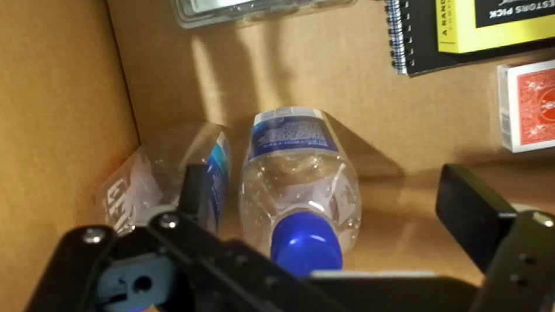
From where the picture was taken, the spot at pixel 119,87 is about 325mm away.
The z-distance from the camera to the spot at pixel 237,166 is 358mm.
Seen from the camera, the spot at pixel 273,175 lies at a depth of 221mm.
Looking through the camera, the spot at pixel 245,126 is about 350mm away.
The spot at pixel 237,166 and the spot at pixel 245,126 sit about 35mm from each other.
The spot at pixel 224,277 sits 88mm from the camera.
